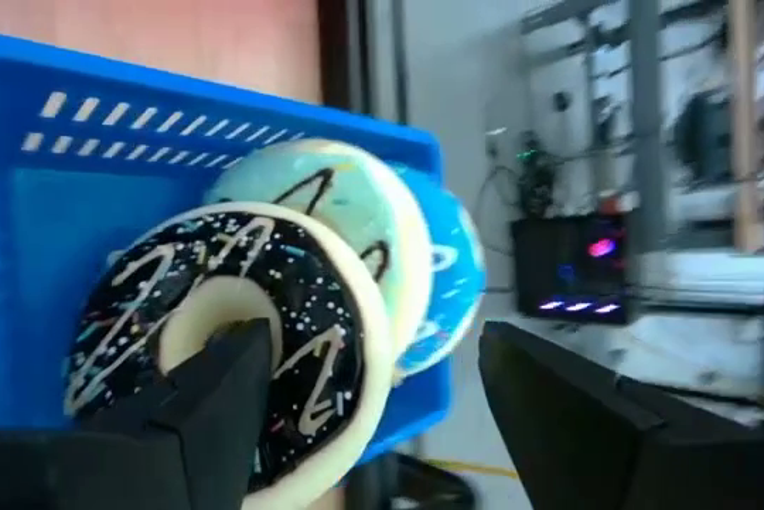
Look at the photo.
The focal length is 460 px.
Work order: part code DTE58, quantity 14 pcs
Find the left/right offset of the pale blue donut seen at 378,213 relative to the tips of the gripper.
Right by 0.3 centimetres.
TCP to the dark-iced donut seen at 297,319, side/vertical/depth components?
Left by 1.8 centimetres, up by 0.6 centimetres, back by 0.2 centimetres.
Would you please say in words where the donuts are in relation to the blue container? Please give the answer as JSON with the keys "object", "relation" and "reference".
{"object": "donuts", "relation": "in", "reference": "blue container"}
Please tell me how far I should go up or down in the end effector's frame to center on the pale blue donut seen at 378,213.
Up by 2.2 centimetres.
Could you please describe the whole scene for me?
A gripper with two dark fingers is reaching towards a blue plastic basket holding decorated donuts, which have dark, pale green-blue and bright blue icing. In the blurry background there is a black device with glowing pink and purple lights, along with cables and metal framing.
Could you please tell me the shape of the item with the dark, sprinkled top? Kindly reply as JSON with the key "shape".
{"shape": "ring"}
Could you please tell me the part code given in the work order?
The part code is DTE58.
